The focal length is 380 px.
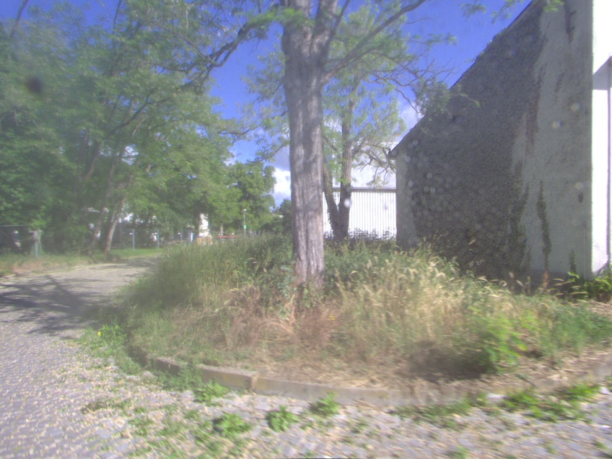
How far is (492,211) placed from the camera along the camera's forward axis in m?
8.50

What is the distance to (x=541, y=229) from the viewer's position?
7.07m

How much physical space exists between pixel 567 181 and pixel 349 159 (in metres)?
8.93

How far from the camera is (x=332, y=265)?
19.2 feet

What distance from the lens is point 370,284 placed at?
16.7 feet

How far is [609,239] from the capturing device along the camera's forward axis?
5.88 metres

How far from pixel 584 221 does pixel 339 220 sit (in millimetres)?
8835

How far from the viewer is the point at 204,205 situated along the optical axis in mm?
53165

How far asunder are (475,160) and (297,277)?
611cm

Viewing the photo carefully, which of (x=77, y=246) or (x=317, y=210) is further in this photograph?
(x=77, y=246)

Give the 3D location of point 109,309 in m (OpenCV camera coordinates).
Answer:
(-3.99, 1.57, 7.76)

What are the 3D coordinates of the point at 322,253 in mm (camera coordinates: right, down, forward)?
(246, 330, 5429)

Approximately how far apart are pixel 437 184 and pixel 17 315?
34.5 ft

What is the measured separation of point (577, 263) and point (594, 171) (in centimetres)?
149

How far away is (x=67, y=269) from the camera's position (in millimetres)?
17852

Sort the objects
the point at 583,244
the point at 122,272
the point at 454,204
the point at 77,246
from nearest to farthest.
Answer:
the point at 583,244
the point at 454,204
the point at 122,272
the point at 77,246

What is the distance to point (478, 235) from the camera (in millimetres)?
9135

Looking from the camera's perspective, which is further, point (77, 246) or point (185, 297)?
point (77, 246)

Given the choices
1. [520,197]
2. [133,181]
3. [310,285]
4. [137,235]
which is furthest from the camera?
[137,235]

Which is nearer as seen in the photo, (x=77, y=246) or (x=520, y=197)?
(x=520, y=197)

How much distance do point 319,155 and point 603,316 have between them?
4606 millimetres

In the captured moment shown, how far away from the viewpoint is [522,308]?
551cm

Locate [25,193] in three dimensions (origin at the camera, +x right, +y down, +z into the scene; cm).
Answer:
(-1320, -162, 1818)
